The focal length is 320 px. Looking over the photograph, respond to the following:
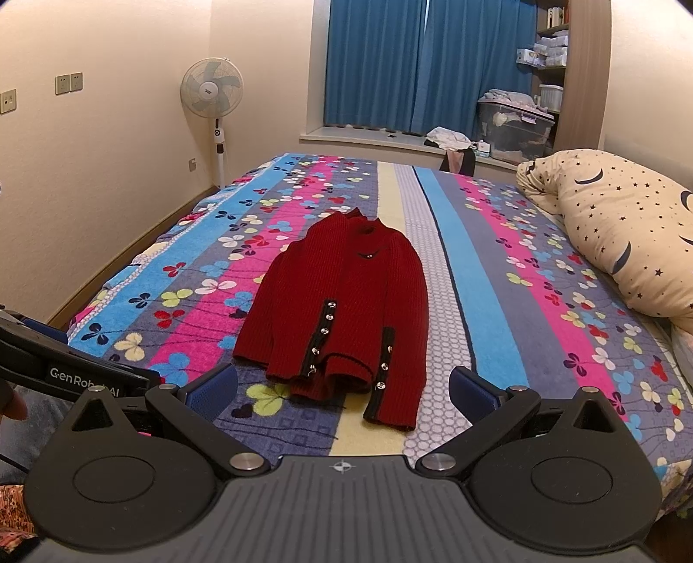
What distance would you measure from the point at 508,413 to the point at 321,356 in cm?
38.4

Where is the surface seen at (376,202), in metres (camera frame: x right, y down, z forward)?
(0.108, -0.284, 1.150)

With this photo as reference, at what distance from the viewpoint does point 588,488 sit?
3.9 cm

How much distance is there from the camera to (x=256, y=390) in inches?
17.21

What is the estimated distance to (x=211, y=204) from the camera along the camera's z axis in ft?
3.352

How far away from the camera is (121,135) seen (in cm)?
128.3

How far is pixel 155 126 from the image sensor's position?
1.540 meters

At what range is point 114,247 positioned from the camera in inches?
55.77

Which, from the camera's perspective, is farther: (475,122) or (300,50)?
(475,122)

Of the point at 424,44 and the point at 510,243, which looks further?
the point at 424,44

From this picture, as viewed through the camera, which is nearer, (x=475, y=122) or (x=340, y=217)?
(x=340, y=217)

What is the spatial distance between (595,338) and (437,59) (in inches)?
102.52

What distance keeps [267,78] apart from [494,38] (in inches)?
78.57

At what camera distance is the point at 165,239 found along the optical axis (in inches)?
31.33

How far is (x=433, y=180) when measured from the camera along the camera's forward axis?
1.528 metres

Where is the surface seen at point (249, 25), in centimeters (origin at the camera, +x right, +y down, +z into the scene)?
(-66.4, -179.8, 168.7)

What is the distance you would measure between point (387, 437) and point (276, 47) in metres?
2.337

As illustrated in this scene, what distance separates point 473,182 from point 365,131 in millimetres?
1286

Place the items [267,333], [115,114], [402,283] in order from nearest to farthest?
[267,333] → [402,283] → [115,114]

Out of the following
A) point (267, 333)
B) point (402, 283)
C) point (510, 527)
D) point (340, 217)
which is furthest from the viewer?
point (340, 217)

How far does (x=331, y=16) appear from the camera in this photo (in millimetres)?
2125

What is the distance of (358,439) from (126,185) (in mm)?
1753

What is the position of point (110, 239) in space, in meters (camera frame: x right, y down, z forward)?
(-1.238, -0.234, 1.381)
